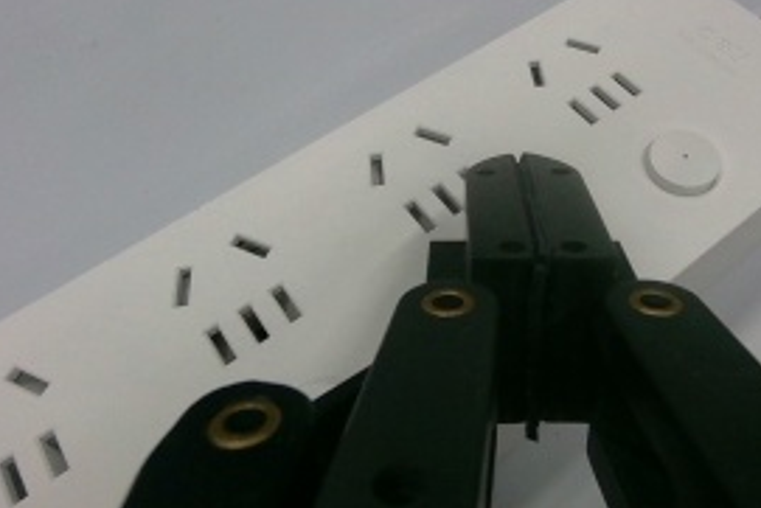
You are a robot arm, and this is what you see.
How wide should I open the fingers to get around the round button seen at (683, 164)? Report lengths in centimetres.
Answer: 1.5 centimetres
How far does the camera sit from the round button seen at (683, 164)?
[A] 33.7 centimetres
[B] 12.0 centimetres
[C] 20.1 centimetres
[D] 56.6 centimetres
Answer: [B] 12.0 centimetres
